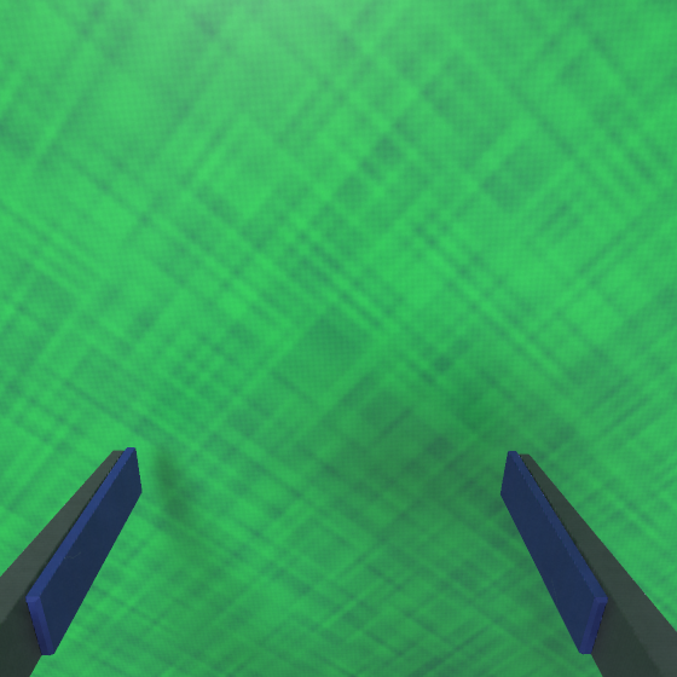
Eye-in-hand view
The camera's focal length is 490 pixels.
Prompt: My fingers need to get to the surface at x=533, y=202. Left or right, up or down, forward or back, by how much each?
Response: 39 millimetres right, 51 millimetres up and 10 millimetres forward to reach the surface at x=533, y=202.

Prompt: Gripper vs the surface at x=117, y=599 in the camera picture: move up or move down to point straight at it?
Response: Move down in the image.

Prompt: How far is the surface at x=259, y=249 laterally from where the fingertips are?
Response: Best guess: 12 millimetres left.

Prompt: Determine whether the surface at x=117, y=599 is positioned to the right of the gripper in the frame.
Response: No

